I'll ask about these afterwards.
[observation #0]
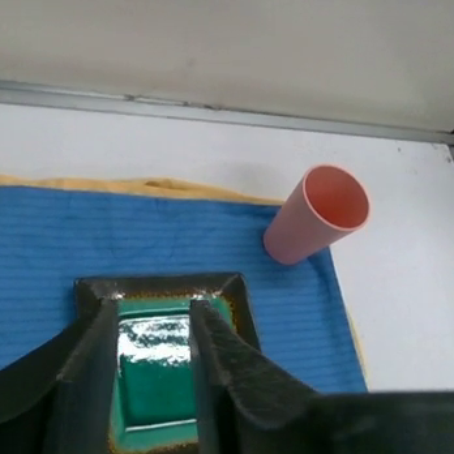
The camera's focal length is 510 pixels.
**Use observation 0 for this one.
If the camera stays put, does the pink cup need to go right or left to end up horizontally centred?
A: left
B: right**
A

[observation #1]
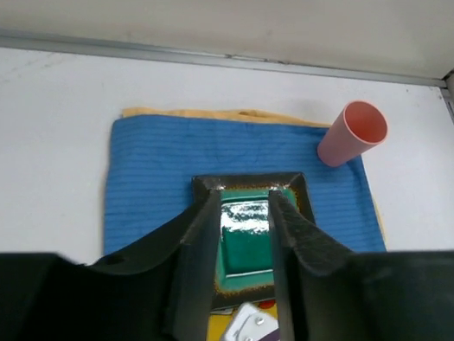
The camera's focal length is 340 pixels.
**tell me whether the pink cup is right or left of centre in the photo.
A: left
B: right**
B

